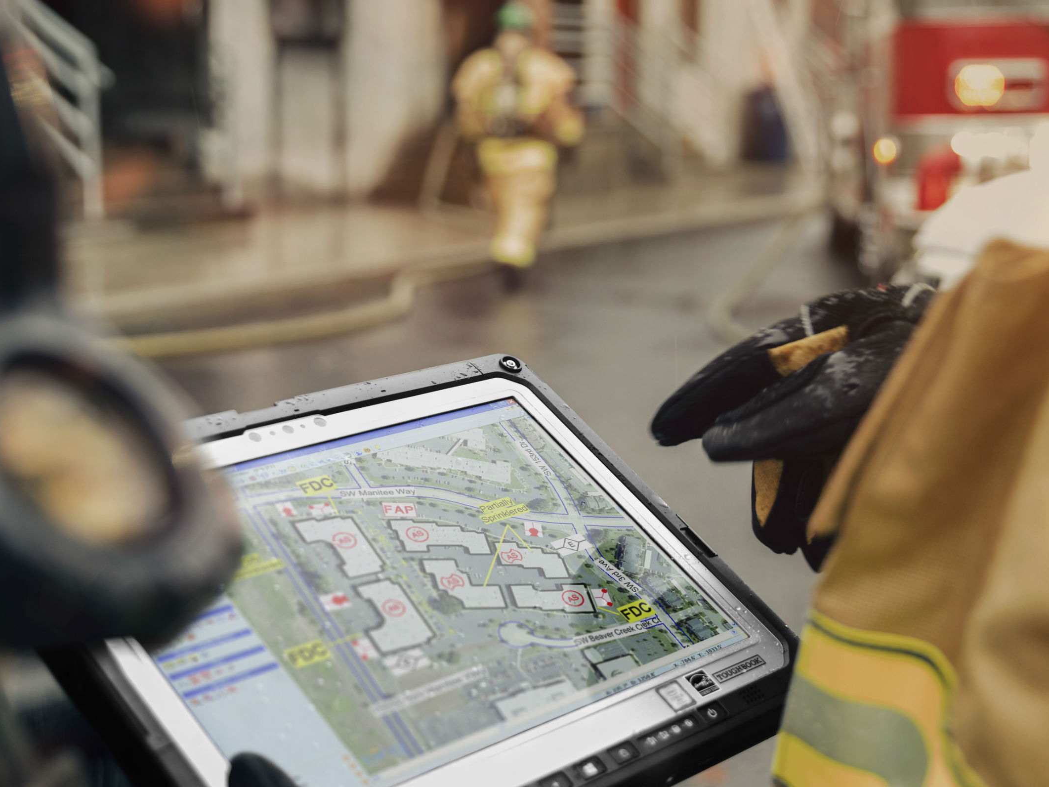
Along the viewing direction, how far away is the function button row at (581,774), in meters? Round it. ~0.58 m
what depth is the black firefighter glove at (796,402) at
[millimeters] ~623 mm
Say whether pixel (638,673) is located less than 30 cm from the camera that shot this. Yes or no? no
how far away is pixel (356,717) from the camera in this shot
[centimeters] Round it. ~57 cm
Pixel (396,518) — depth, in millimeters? ~629 mm
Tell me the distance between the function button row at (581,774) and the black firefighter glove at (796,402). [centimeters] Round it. ~16 cm
